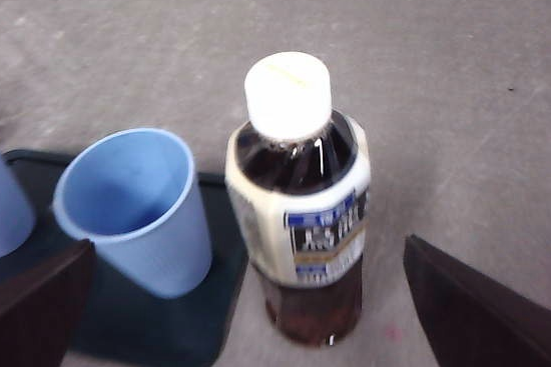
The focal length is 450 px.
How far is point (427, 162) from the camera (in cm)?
37.5
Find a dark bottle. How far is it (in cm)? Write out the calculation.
Position in the image: (302, 204)
Endpoints: (230, 199), (367, 199)
Apparent size = 367 - 230 = 137 px
True size ≈ 5.7 cm
Depth = focal length · true size / apparent size = 450 · 5.7 / 137 = 18.7 cm
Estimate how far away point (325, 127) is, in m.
0.172
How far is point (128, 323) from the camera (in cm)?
31.8
